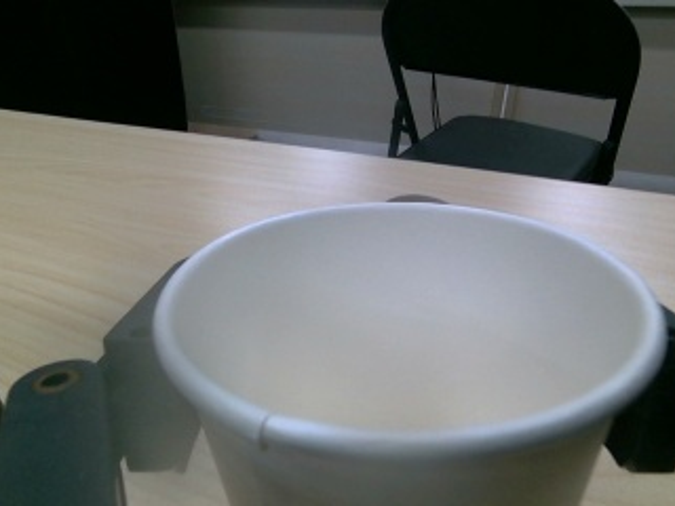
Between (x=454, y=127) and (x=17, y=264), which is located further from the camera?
(x=454, y=127)

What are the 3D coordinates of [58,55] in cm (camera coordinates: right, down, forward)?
(-62.4, -44.1, 102.4)

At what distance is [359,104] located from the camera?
1.500 metres

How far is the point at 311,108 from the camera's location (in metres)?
1.575

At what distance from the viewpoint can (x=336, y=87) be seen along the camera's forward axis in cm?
150.2

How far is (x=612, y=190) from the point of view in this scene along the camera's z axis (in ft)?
1.088

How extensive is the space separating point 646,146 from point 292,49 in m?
1.096

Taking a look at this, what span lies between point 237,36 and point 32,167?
132.4 centimetres

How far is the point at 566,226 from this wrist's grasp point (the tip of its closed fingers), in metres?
0.226

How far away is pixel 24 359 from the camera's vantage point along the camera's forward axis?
207 mm

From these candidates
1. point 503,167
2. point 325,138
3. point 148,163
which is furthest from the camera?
point 325,138

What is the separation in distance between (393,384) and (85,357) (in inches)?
6.66

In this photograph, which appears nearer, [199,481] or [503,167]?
[199,481]

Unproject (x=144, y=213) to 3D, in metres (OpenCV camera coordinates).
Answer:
(-0.133, -0.027, 0.317)

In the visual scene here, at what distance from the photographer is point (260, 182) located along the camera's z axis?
0.356 meters

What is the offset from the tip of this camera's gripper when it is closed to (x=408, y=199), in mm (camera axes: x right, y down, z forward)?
(40, -45, 215)

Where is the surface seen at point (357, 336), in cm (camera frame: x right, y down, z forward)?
(0.4, 1.7, 9.3)

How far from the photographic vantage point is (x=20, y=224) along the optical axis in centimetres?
31.0

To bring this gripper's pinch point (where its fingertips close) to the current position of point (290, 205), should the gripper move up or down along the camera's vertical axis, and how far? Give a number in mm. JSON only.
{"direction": "up", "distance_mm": 40}

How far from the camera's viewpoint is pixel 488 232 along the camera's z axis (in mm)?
90

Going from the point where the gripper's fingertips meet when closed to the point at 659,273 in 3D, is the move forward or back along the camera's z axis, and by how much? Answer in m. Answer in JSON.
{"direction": "forward", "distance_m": 0.137}

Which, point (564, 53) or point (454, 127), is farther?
point (454, 127)

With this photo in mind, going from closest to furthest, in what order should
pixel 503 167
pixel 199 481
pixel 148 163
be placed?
pixel 199 481 → pixel 148 163 → pixel 503 167

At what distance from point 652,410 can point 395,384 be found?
4.4cm

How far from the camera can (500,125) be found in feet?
3.641

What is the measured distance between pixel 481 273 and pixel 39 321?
0.743 ft
